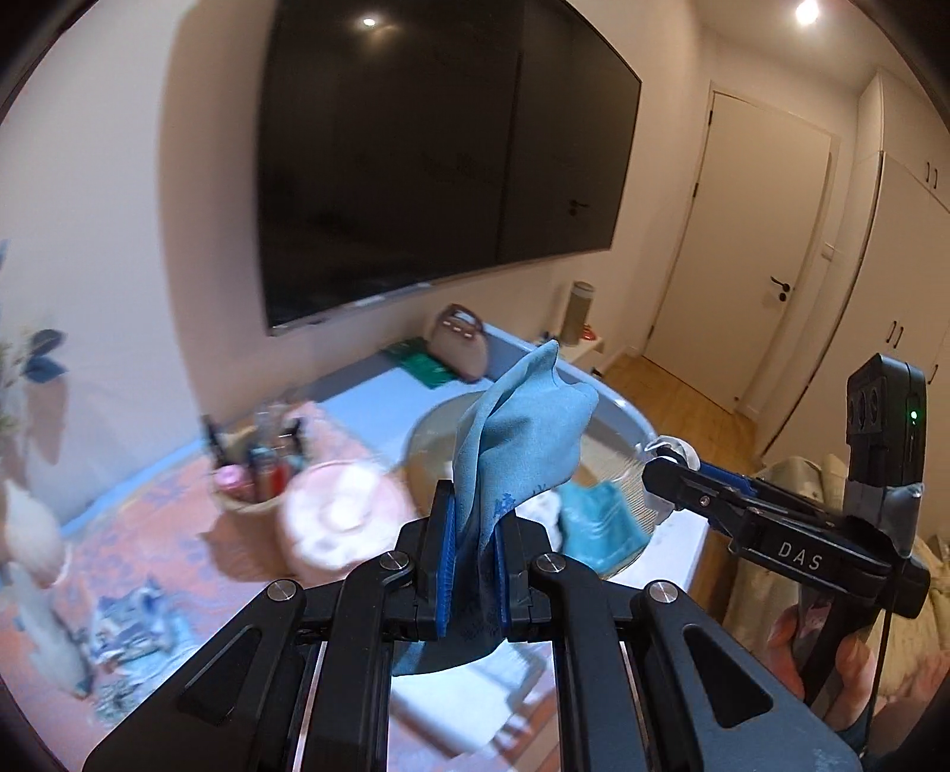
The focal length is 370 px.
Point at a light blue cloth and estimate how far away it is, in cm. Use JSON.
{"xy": [601, 532], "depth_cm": 33.7}
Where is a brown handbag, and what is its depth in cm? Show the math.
Position in the image: (456, 341)
Edges: (435, 321), (487, 361)
Size in the image = sqrt((487 - 435)^2 + (361 - 321)^2) = 66 px
Actual size ≈ 11.0 cm
Depth = focal length * actual size / size in the image = 370 * 11.0 / 66 = 61.7 cm
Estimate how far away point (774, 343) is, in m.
1.703
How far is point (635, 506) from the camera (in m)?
0.349
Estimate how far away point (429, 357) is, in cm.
61.9
